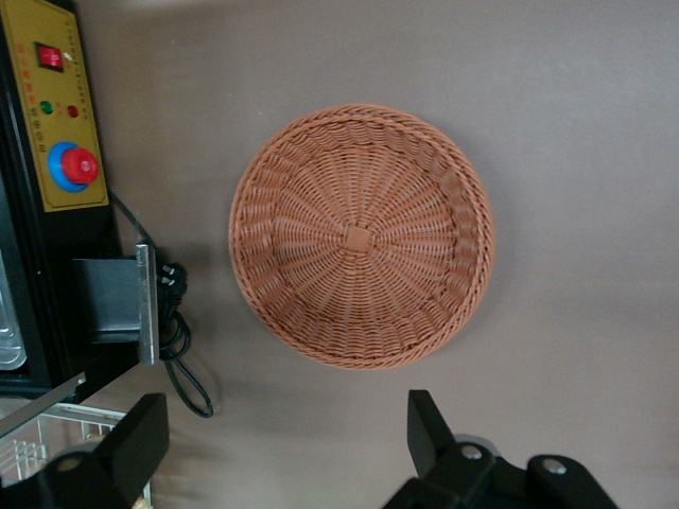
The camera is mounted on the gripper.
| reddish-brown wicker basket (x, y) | column 362, row 233 |
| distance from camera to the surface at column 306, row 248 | 502 millimeters |
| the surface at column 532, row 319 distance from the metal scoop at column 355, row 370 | no metal scoop visible |
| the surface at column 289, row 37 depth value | 465 millimeters |
